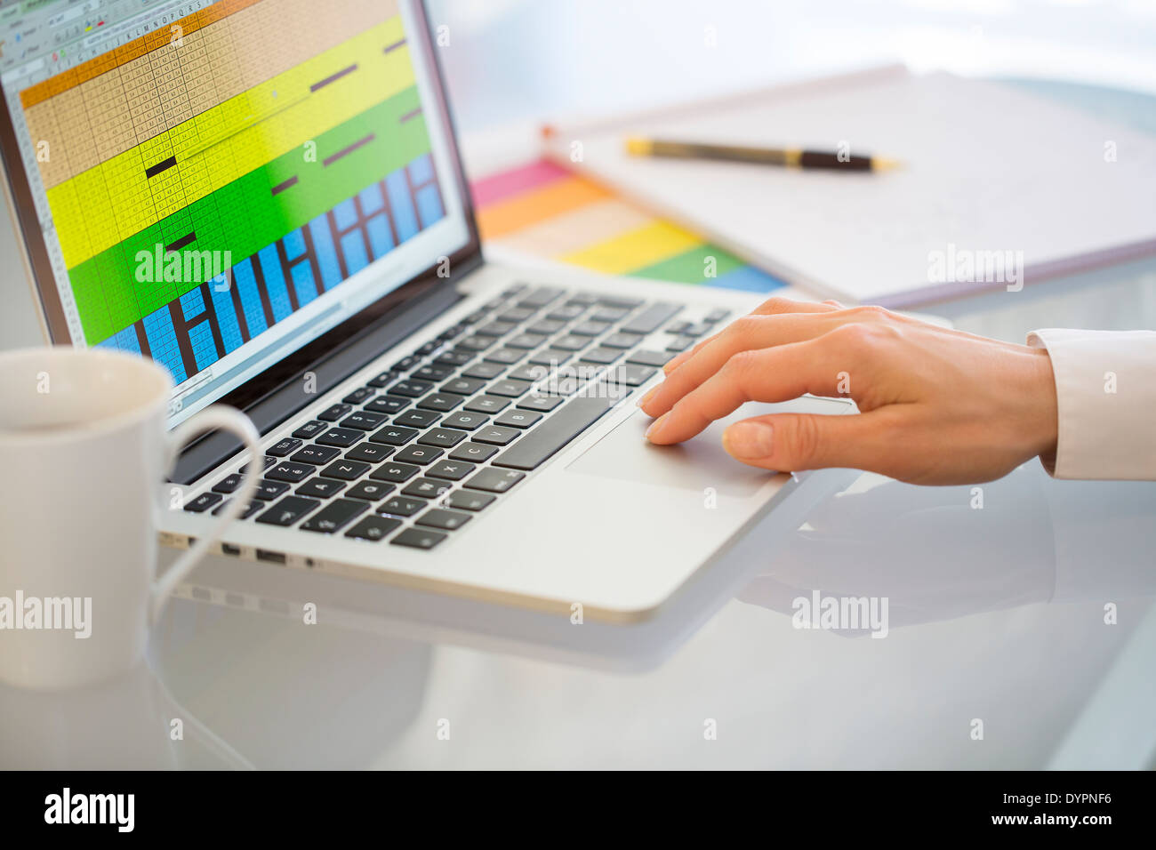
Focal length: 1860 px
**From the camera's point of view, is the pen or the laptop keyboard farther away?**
The pen

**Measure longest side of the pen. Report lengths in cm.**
About 15.0 centimetres

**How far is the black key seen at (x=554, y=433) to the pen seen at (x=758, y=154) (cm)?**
About 35.2 centimetres

